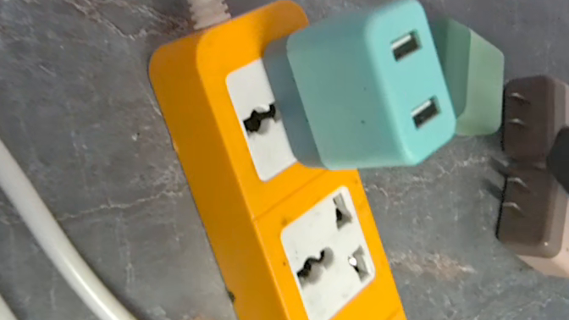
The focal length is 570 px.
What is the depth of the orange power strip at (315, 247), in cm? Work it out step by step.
Real span ≈ 5.7 cm
Edge pixels: (224, 280), (375, 226)
Span in the image = √((375 - 224)² + (280 - 226)²) = 160 px
Distance = focal length × real span / span in the image = 570 × 5.7 / 160 = 20.3 cm
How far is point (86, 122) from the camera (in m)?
0.181
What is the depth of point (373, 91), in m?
0.151
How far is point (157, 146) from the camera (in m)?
0.195
